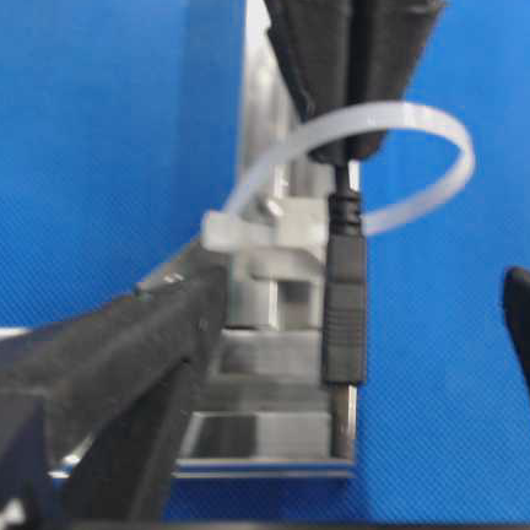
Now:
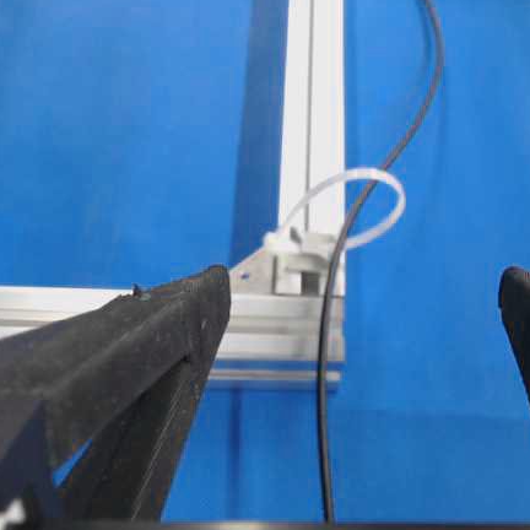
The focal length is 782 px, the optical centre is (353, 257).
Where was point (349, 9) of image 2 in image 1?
out of view
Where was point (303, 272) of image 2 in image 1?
[281, 281]
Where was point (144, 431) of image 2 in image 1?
on the gripper
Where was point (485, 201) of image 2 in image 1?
out of view
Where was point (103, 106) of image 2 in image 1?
out of view
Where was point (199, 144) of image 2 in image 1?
[118, 19]
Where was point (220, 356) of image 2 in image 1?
hidden
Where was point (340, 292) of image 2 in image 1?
hidden
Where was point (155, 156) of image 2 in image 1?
[43, 44]
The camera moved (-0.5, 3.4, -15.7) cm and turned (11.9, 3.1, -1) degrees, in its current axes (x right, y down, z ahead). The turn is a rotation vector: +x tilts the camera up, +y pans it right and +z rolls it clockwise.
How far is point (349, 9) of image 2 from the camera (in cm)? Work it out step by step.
In image 1: out of view, so can't triangulate
Estimated depth ≈ 47.6 cm
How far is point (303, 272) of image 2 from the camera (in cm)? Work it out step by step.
In image 1: (281, 281)
Lens distortion: small
Without the rotation = (281, 281) rotated by (-11.9, -3.1, 1) degrees = (233, 446)
Shift in y = 446 - 272 = 174 px
Pixels from centre = 446 - 257 = 189 px
Depth = (focal length · move down - pixels from centre · move ahead) / shift = (782 · 3.4 - 189 · (-15.7)) / 174 = (2658.8 - (-2967.3)) / 174 = 5626.1 / 174 = 32.3 cm
